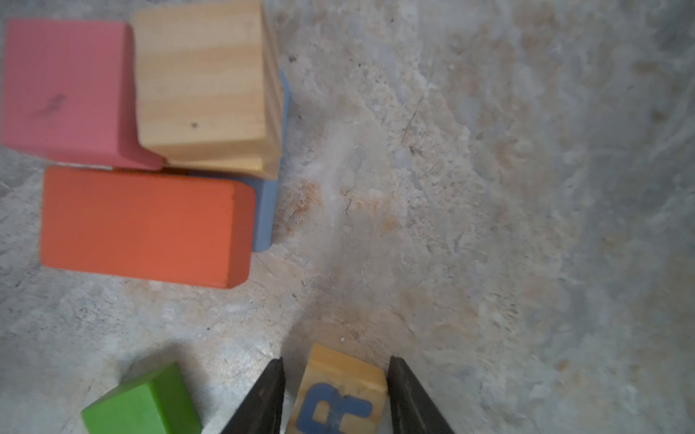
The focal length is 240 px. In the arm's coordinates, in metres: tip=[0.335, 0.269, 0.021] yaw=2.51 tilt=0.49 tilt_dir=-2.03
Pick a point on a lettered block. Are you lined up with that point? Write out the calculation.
Lettered block: pixel (344, 389)
Spot straight below the gripper: (332, 374)
Gap right in the image ~ 0.006 m
Gap up in the image ~ 0.002 m
Image right, in the arm's axes = (cos(yaw), sin(yaw)) = (cos(2.51), sin(2.51)) = (-0.807, 0.590)
Image up, in the arm's axes = (-sin(yaw), cos(yaw)) = (-0.590, -0.807)
Move = gap right * image right + gap up * image up = 0.006 * (-0.807, 0.590) + 0.002 * (-0.590, -0.807) = (-0.006, 0.002) m
New position = tip + move = (0.335, 0.269) + (-0.006, 0.002) = (0.329, 0.271) m
Distance to move = sqrt((-0.006)**2 + 0.002**2) = 0.006 m
Lined up (within 0.02 m)? 0.006 < 0.02, so yes
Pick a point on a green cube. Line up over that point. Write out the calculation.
Green cube: pixel (148, 405)
Spot straight below the gripper: (332, 374)
Gap right in the image ~ -0.067 m
Gap up in the image ~ -0.008 m
Image right, in the arm's axes = (cos(yaw), sin(yaw)) = (cos(2.51), sin(2.51)) = (-0.807, 0.590)
Image up, in the arm's axes = (-sin(yaw), cos(yaw)) = (-0.590, -0.807)
Move = gap right * image right + gap up * image up = -0.067 * (-0.807, 0.590) + (-0.008) * (-0.590, -0.807) = (0.059, -0.033) m
New position = tip + move = (0.335, 0.269) + (0.059, -0.033) = (0.394, 0.236) m
Distance to move = sqrt(0.059**2 + (-0.033)**2) = 0.068 m
Already lined up (within 0.02 m)? 0.068 >= 0.02, so no
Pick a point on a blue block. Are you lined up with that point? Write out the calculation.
Blue block: pixel (266, 187)
Spot straight below the gripper: (332, 374)
Gap right in the image ~ -0.021 m
Gap up in the image ~ 0.065 m
Image right, in the arm's axes = (cos(yaw), sin(yaw)) = (cos(2.51), sin(2.51)) = (-0.807, 0.590)
Image up, in the arm's axes = (-sin(yaw), cos(yaw)) = (-0.590, -0.807)
Move = gap right * image right + gap up * image up = -0.021 * (-0.807, 0.590) + 0.065 * (-0.590, -0.807) = (-0.021, -0.065) m
New position = tip + move = (0.335, 0.269) + (-0.021, -0.065) = (0.314, 0.204) m
Distance to move = sqrt((-0.021)**2 + (-0.065)**2) = 0.068 m
Lined up (within 0.02 m)? 0.068 >= 0.02, so no
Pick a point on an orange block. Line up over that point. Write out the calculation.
Orange block: pixel (167, 228)
Spot straight below the gripper: (332, 374)
Gap right in the image ~ -0.044 m
Gap up in the image ~ 0.052 m
Image right, in the arm's axes = (cos(yaw), sin(yaw)) = (cos(2.51), sin(2.51)) = (-0.807, 0.590)
Image up, in the arm's axes = (-sin(yaw), cos(yaw)) = (-0.590, -0.807)
Move = gap right * image right + gap up * image up = -0.044 * (-0.807, 0.590) + 0.052 * (-0.590, -0.807) = (0.005, -0.068) m
New position = tip + move = (0.335, 0.269) + (0.005, -0.068) = (0.340, 0.201) m
Distance to move = sqrt(0.005**2 + (-0.068)**2) = 0.068 m
Already lined up (within 0.02 m)? 0.068 >= 0.02, so no
